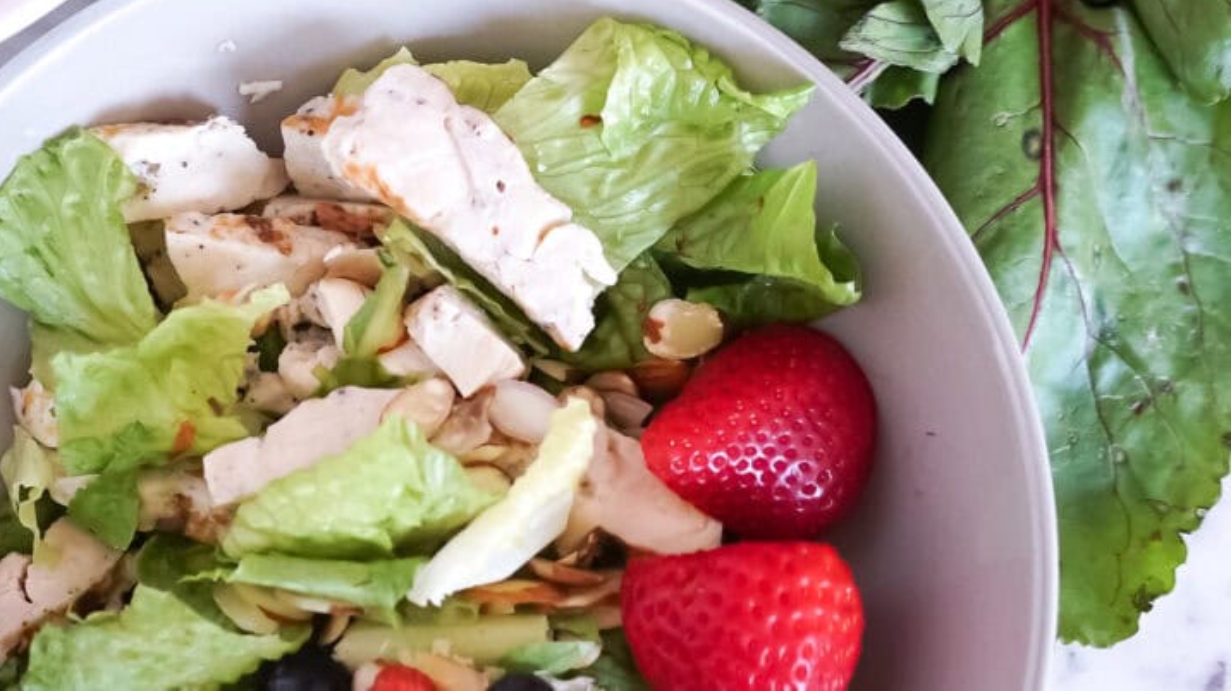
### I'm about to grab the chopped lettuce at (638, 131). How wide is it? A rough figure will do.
About 44 mm.

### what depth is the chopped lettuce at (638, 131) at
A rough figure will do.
About 358 mm.

